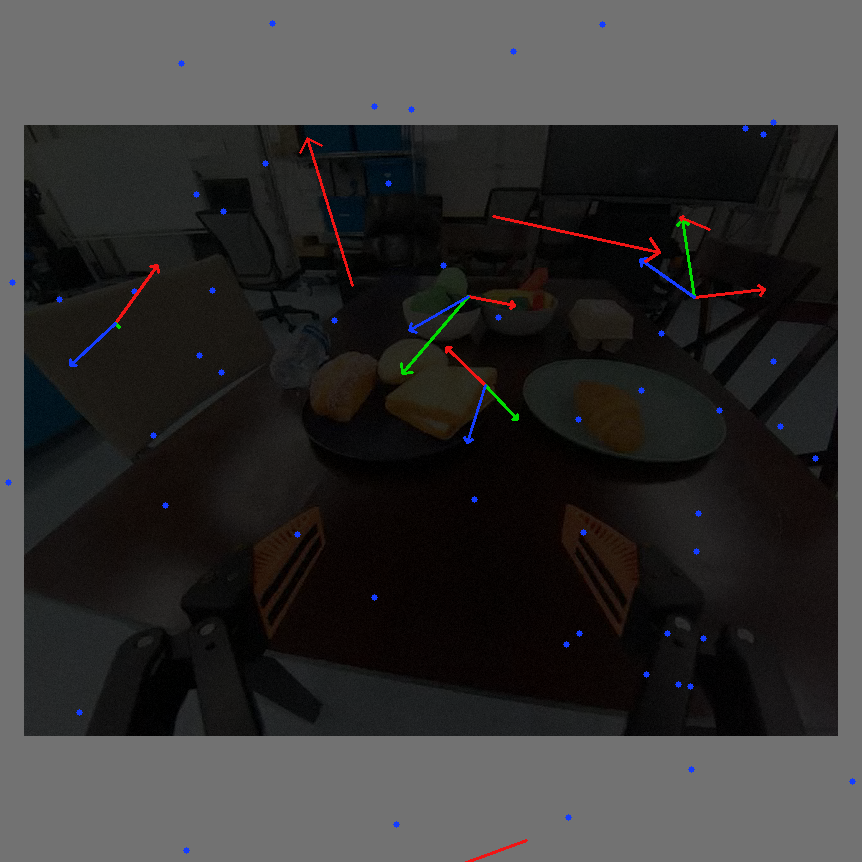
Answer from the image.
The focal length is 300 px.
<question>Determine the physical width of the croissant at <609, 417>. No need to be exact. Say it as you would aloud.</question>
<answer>Seven centimetres</answer>
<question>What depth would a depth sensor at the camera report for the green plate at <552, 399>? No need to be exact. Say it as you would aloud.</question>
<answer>Forty-four centimetres</answer>
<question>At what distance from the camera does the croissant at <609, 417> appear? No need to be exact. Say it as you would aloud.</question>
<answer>Thirty-six centimetres</answer>
